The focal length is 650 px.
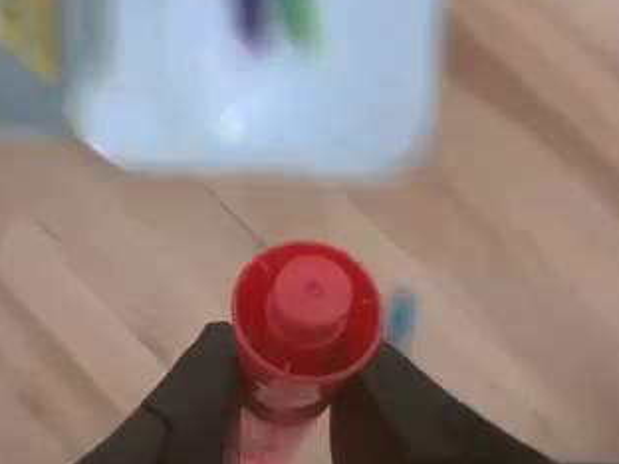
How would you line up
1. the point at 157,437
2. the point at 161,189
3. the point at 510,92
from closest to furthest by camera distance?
the point at 157,437 < the point at 510,92 < the point at 161,189

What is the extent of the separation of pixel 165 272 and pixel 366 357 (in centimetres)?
27.7

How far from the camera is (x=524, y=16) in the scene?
30.1 centimetres

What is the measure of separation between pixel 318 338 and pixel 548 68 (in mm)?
258

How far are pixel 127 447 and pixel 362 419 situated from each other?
0.030 m

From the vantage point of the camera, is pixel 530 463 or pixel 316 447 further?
pixel 316 447

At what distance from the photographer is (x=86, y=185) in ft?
1.132

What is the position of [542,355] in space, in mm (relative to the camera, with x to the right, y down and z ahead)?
(109, 59, 324)

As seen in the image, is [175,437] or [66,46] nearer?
[175,437]

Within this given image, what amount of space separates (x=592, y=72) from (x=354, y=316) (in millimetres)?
258

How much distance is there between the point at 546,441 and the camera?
0.330 metres

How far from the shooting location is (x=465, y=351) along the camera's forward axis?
1.079 feet

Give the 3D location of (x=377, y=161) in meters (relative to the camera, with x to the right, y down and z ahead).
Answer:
(0.024, -0.025, 0.240)

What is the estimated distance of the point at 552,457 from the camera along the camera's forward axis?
1.085ft

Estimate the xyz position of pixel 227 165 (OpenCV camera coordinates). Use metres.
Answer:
(-0.034, -0.027, 0.261)

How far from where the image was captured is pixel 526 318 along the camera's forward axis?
322 millimetres

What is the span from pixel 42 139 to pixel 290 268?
1.003 ft

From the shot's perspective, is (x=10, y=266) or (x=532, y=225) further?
(x=10, y=266)

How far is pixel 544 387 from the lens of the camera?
0.326m

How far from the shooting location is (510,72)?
1.002 feet

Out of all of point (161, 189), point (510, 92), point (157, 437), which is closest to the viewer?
point (157, 437)

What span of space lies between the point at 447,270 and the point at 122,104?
0.174 metres

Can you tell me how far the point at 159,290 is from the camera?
1.143ft
